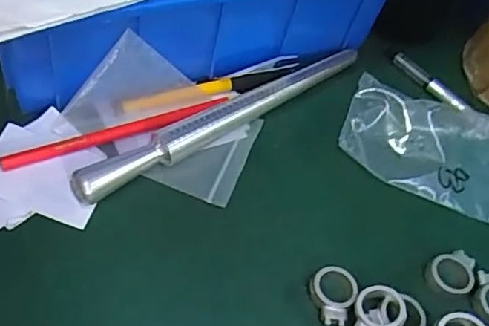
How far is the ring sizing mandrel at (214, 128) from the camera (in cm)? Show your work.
Edges: (74, 193), (356, 54)
Real size ~ 21.2 cm
Size in the image = sqrt((356 - 74)**2 + (193 - 54)**2) = 314 px
Focal length ~ 550 px
Distance = focal length * real size / size in the image = 550 * 21.2 / 314 = 37.1 cm
